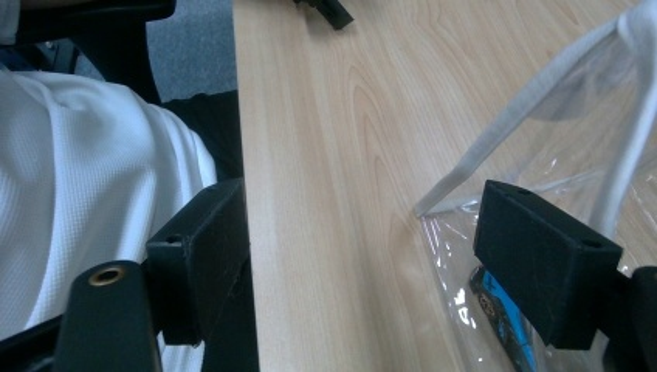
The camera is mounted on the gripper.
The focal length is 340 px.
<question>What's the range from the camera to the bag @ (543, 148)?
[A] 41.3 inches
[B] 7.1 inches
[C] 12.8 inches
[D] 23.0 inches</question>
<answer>[C]</answer>
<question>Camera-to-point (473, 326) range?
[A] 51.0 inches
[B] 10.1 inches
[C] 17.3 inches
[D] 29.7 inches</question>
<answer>[B]</answer>
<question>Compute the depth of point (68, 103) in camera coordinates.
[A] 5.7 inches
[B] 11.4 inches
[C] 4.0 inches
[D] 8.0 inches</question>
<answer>[B]</answer>
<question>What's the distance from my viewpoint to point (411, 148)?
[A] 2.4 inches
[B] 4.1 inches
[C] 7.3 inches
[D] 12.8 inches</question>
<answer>[D]</answer>
